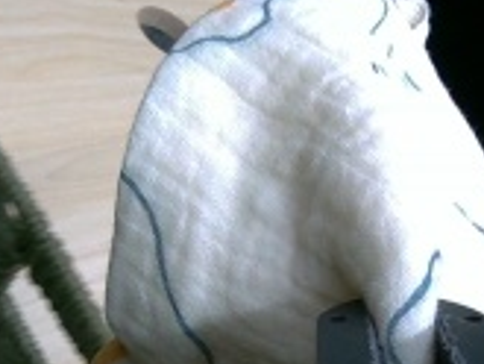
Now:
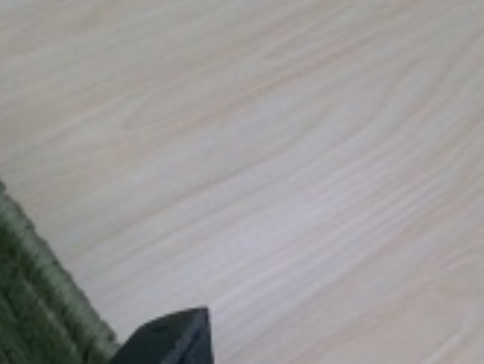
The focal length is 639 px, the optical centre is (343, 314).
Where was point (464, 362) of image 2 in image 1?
out of view
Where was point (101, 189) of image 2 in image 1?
hidden
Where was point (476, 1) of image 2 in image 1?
hidden
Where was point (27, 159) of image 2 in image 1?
out of view
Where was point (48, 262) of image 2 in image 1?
[83, 295]
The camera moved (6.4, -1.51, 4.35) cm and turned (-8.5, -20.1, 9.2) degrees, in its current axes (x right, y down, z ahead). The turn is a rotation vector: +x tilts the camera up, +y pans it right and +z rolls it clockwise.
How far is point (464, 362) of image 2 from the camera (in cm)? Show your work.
In image 1: out of view, so can't triangulate
Depth by eye ≈ 32.5 cm
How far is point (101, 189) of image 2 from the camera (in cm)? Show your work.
In image 1: hidden, so can't triangulate
Depth by eye ≈ 30.6 cm
